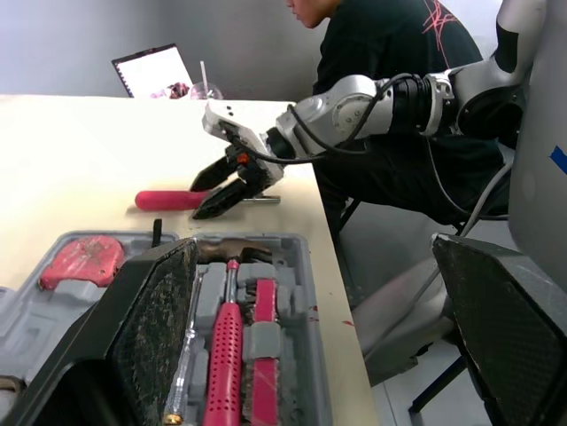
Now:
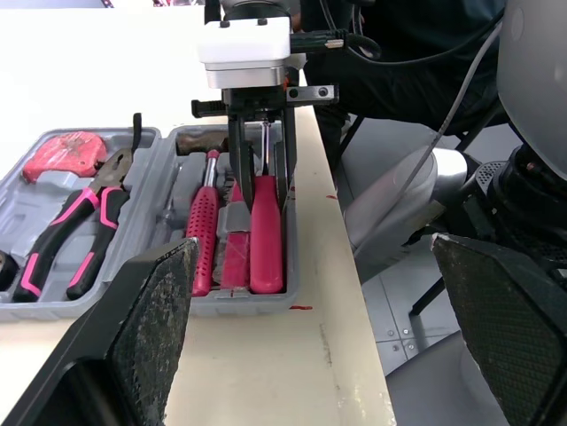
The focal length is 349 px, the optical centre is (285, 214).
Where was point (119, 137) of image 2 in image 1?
[137, 241]
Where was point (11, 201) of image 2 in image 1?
[25, 314]
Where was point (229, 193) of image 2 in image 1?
[252, 311]
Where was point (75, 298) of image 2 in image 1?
out of view
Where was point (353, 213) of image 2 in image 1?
[361, 315]
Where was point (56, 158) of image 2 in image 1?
[75, 265]
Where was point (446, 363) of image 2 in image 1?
out of view
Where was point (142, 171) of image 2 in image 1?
hidden
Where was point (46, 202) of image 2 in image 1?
[62, 315]
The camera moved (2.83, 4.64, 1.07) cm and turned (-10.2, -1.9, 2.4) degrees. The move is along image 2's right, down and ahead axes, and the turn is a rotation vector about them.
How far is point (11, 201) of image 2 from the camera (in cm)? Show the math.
In image 1: (25, 314)
Lens distortion: small
With the camera's turn undone = (25, 314) rotated by (10.2, 1.9, -2.4) degrees = (54, 258)
Parallax in y = 258 − 201 = 57 px
Pixels from centre = 258 − 214 = 44 px
Depth = (focal length × move down − pixels from centre × move ahead) / parallax = (349 × 4.64 − 44 × 1.07) / 57 = (1619.36 − 47.08) / 57 = 1572.28 / 57 = 27.6 cm
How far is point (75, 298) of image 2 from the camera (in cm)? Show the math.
In image 1: out of view, so can't triangulate
Estimated depth ≈ 21.4 cm
